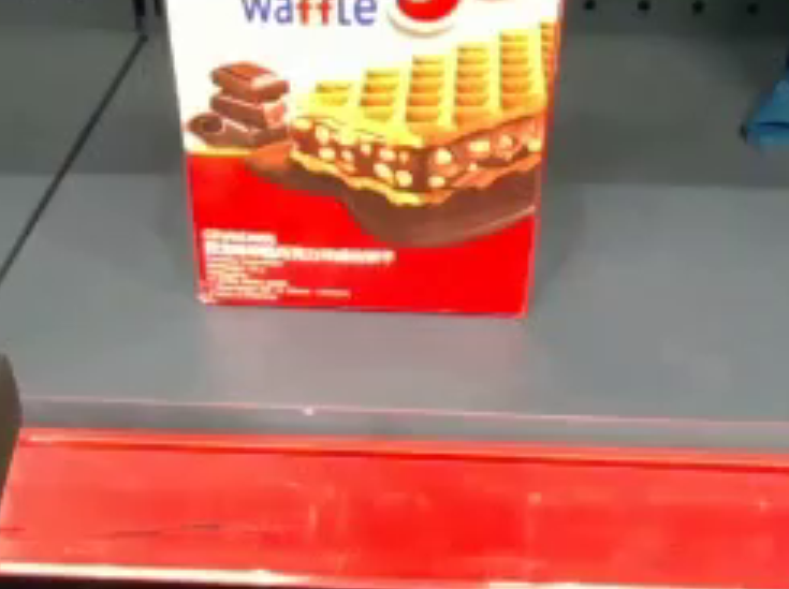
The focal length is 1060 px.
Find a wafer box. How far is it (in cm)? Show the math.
Position in the image: (368, 65)
Edge pixels: (175, 82), (552, 82)
Size in the image = 552 − 175 = 377 px
Physical size ≈ 9.7 cm
Distance = focal length × physical size ÷ size in the image = 1060 × 9.7 ÷ 377 = 27.3 cm
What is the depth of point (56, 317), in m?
0.321
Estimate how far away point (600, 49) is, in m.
0.475
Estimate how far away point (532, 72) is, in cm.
26.1
